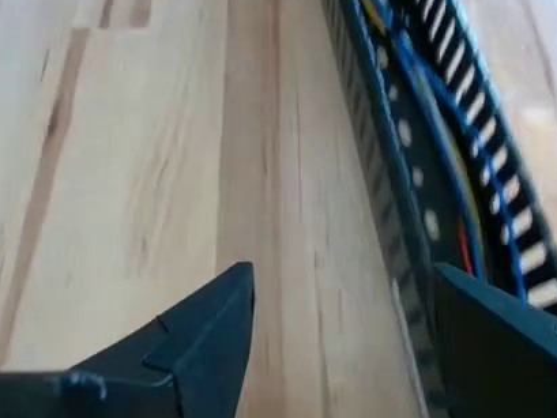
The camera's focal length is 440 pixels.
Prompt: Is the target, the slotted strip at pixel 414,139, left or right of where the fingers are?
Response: Looks like right.

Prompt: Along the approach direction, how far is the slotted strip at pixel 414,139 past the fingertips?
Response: That'd be 4.9in.

